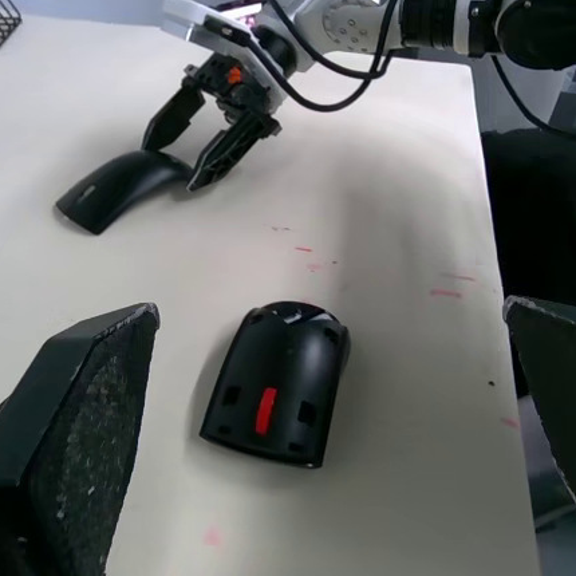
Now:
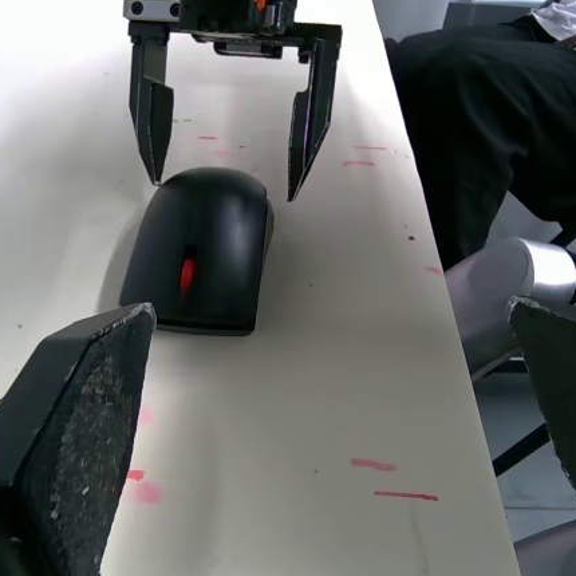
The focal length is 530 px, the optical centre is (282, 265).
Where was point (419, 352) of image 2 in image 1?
[485, 516]
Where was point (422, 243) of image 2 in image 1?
[502, 390]
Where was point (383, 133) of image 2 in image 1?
[473, 260]
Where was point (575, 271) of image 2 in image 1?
out of view
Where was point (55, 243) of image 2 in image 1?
hidden
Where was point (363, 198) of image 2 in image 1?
[446, 334]
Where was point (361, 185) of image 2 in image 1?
[445, 318]
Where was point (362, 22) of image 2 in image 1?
[467, 137]
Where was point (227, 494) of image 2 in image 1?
out of view
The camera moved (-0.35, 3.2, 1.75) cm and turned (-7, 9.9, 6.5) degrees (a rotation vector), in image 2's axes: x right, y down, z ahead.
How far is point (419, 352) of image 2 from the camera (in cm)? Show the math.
In image 1: (485, 516)
Lens distortion: small
Corrected for the turn = (485, 516) rotated by (7, -9.9, -6.5) degrees = (400, 413)
Disparity in y = 413 - 352 = 61 px
Pixels from centre = 413 - 265 = 148 px
Depth = (focal length * move down - pixels from centre * move ahead) / disparity = (530 * 3.2 - 148 * 1.75) / 61 = (1696 - 259) / 61 = 1437 / 61 = 23.6 cm
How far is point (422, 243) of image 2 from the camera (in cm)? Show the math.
In image 1: (502, 390)
Lens distortion: small
Corrected for the turn = (502, 390) rotated by (7, -9.9, -6.5) degrees = (406, 300)
Disparity in y = 300 - 243 = 57 px
Pixels from centre = 300 - 265 = 35 px
Depth = (focal length * move down - pixels from centre * move ahead) / disparity = (530 * 3.2 - 35 * 1.75) / 57 = (1696 - 61.25) / 57 = 1634.75 / 57 = 28.7 cm
